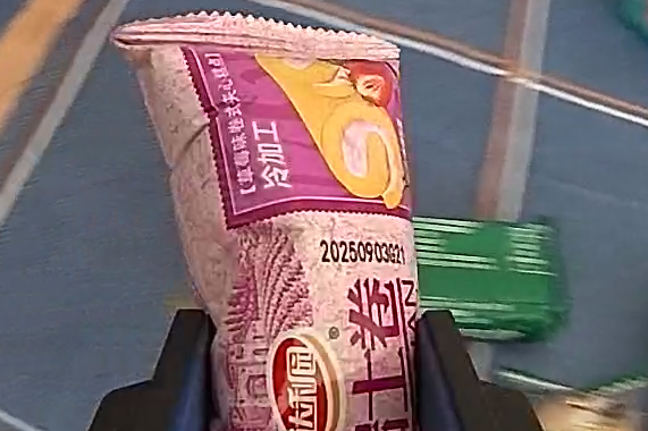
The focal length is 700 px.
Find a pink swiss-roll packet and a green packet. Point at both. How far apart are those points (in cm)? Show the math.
Pink swiss-roll packet: pixel (282, 123), depth ≈ 11.7 cm
Green packet: pixel (495, 276), depth ≈ 25.0 cm
Gap in the image plane ≈ 9.0 cm
Depth gap = 25.0 - 11.7 = 13.3 cm
Straight-line distance = √(gap in the image plane² + depth gap²) = √(9.0² + 13.3²) = 16.1 cm
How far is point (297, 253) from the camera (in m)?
0.11
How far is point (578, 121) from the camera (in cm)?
31.9
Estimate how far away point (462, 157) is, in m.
0.30
